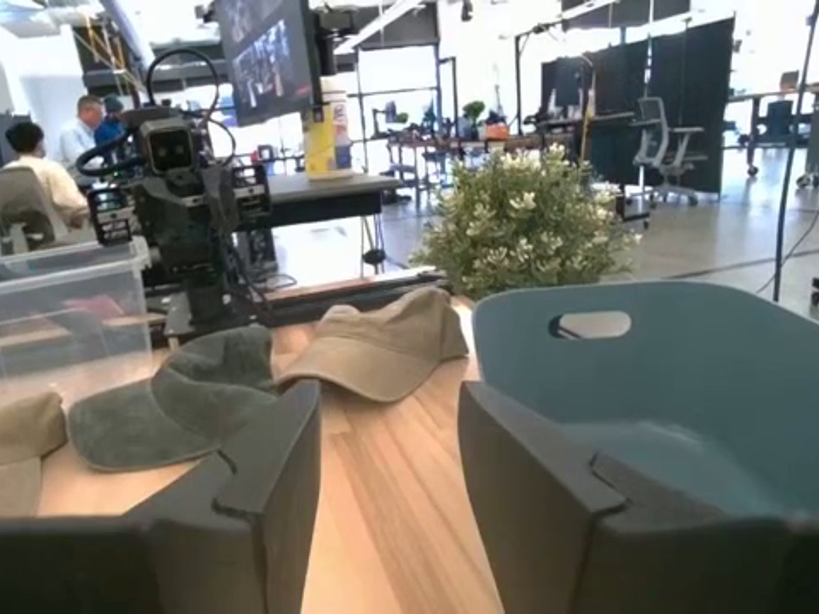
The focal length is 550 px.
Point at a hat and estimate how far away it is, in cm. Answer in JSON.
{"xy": [374, 352], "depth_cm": 55.7}
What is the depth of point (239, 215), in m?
0.602
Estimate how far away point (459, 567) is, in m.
0.328
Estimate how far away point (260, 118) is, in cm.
132.0
